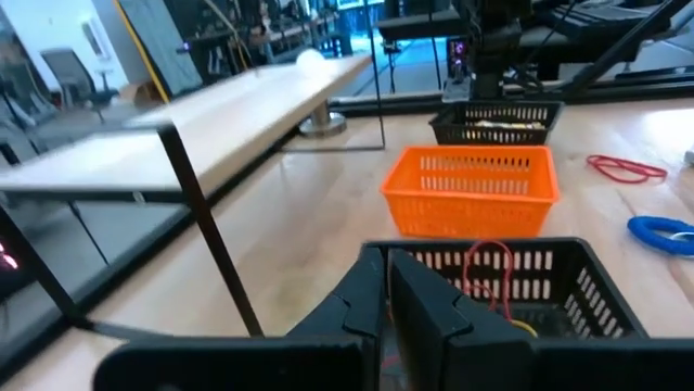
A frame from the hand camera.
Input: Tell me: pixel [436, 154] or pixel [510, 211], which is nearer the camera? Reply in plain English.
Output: Checking pixel [436, 154] against pixel [510, 211], the one with less depth is pixel [510, 211].
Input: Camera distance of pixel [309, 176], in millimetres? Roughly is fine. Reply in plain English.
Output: Measured from the camera, pixel [309, 176] is 538 mm away.
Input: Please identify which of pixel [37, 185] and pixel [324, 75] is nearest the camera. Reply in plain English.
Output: Comparing pixel [37, 185] with pixel [324, 75], the nearer to the camera is pixel [37, 185].
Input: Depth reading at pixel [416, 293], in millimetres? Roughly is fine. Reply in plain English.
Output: The distance between the camera and pixel [416, 293] comes out to 75 mm.
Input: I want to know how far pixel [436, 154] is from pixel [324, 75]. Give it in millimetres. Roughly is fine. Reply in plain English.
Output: distance from pixel [436, 154] to pixel [324, 75] is roughly 162 mm
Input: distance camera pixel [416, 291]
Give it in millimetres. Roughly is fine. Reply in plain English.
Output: Looking through the camera, pixel [416, 291] is about 76 mm away.
